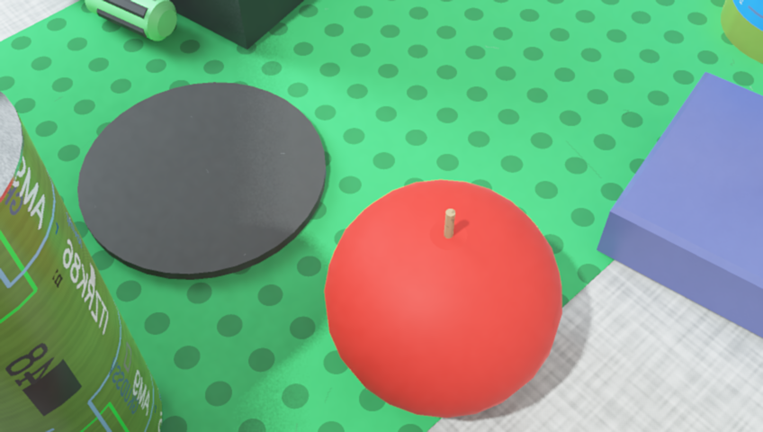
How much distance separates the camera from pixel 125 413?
232mm

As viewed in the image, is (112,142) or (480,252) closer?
(480,252)

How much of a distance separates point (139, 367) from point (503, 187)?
0.151 metres

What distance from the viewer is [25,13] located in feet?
1.258

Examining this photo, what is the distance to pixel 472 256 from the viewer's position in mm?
226

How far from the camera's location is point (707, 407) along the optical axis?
0.269 metres

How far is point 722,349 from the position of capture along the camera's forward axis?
0.281 metres

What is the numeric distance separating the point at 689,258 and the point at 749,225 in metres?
0.023

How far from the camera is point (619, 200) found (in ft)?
0.936

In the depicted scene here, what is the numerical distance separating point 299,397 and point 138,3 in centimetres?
18.8

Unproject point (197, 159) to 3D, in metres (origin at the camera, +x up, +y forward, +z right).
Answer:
(0.022, 0.326, -0.071)

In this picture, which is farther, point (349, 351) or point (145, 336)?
point (145, 336)

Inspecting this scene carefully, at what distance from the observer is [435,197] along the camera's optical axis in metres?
0.239

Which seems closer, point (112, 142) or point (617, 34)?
point (112, 142)

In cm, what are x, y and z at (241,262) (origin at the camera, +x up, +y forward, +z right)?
(-1.6, 29.8, -4.9)

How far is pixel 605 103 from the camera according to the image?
34.7cm

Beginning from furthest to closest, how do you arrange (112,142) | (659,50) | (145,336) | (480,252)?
(659,50) → (112,142) → (145,336) → (480,252)

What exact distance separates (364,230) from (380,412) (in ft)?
0.214

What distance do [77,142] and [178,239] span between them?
69 mm

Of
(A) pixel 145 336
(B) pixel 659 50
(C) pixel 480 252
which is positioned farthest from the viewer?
(B) pixel 659 50

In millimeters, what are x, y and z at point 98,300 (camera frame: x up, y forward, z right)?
(-20, 206, -69)

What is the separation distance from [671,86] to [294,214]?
0.547ft

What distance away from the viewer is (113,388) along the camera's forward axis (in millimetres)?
221
